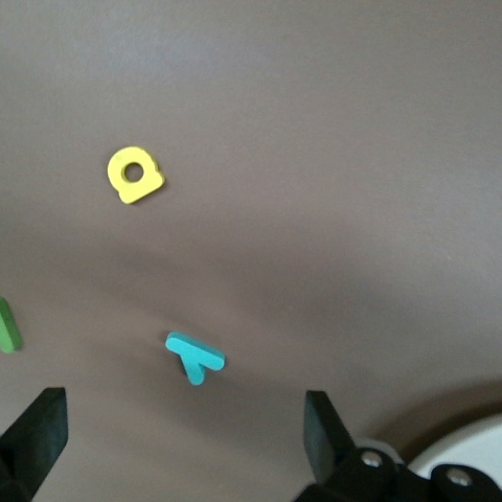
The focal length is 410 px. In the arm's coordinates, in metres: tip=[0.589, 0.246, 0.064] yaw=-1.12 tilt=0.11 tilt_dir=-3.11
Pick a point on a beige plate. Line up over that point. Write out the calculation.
Beige plate: at (497, 460)
Going straight down, the gripper lands at: (201, 330)
Gap right in the image ≈ 0.174 m
Gap up in the image ≈ -0.082 m
Image right, in the arm's axes = (cos(yaw), sin(yaw)) = (cos(-1.12), sin(-1.12)) = (0.436, -0.900)
Image up, in the arm's axes = (-sin(yaw), cos(yaw)) = (0.900, 0.436)
Move = gap right · image right + gap up · image up = 0.174 · (0.436, -0.900) + (-0.082) · (0.900, 0.436) = (0.002, -0.192) m
Goal = tip + move = (0.589, 0.246) + (0.002, -0.192) = (0.591, 0.054) m
Distance to move = √(0.002² + (-0.192)²) = 0.192 m
Already lined up (within 0.02 m)? 0.192 ≥ 0.02, so no
